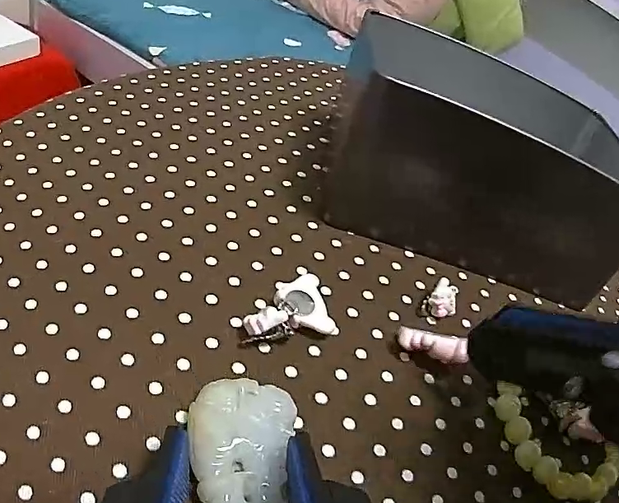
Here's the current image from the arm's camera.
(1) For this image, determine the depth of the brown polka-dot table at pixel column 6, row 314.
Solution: 13.4 centimetres
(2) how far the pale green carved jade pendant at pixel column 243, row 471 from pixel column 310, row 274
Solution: 7.9 centimetres
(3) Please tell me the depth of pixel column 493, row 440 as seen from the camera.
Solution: 15.6 centimetres
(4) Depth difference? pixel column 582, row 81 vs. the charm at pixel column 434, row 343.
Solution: 127.1 centimetres
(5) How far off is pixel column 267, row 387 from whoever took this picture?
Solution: 13.4 centimetres
